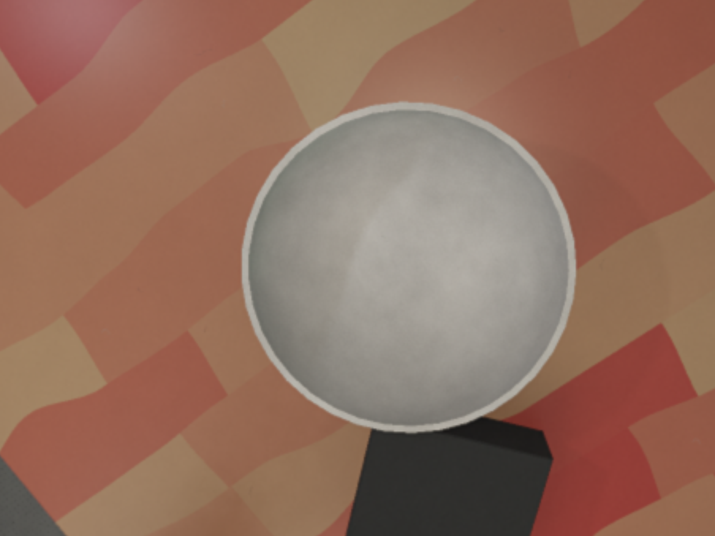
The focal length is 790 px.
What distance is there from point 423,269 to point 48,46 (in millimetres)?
215

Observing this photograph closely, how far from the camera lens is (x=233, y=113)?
1.314 feet

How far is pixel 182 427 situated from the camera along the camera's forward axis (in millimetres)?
431

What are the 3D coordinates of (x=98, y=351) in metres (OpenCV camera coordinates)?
(-0.138, 0.045, 0.428)

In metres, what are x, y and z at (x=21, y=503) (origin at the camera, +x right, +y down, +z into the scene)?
(-0.530, 0.373, 1.262)

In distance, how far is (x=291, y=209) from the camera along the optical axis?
37.6 centimetres

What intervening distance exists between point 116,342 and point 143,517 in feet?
0.33

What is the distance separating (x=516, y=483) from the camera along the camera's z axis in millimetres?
378

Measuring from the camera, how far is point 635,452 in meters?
0.41

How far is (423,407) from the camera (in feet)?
1.22

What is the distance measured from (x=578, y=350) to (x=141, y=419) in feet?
0.77

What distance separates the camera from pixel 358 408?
36.6cm

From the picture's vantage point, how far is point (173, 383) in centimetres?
42.7
